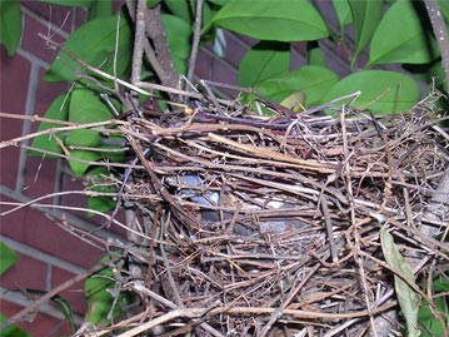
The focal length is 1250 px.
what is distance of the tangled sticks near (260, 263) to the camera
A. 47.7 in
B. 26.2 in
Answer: B
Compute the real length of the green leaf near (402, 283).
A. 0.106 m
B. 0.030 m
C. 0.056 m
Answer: C
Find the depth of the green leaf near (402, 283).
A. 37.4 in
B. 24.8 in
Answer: B
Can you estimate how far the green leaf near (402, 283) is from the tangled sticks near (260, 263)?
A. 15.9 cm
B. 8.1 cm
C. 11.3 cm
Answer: B
